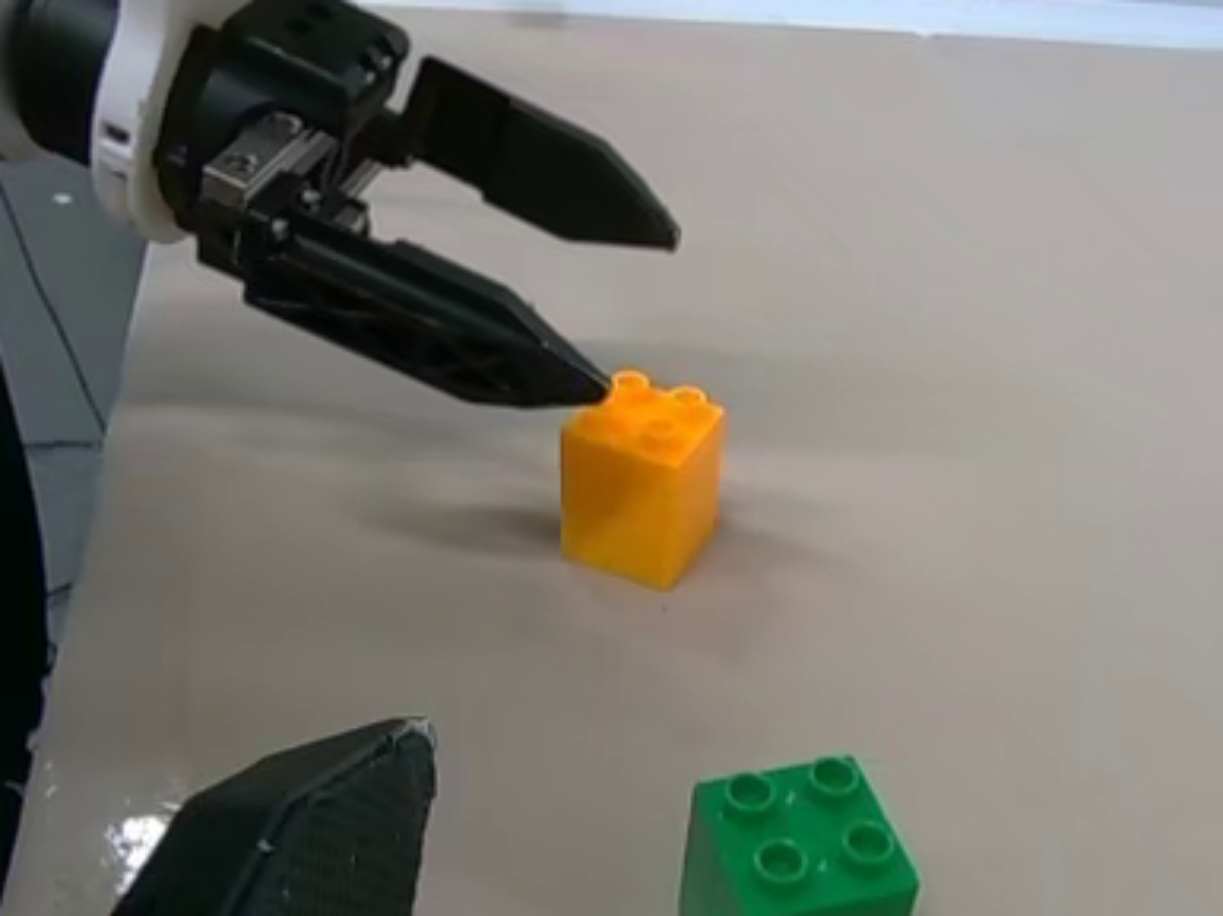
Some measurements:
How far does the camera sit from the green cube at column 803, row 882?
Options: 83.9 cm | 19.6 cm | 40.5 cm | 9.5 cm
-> 19.6 cm
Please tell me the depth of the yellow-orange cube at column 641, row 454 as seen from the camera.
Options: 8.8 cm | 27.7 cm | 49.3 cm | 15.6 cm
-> 27.7 cm
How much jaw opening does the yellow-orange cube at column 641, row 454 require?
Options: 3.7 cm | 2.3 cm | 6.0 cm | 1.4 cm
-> 3.7 cm
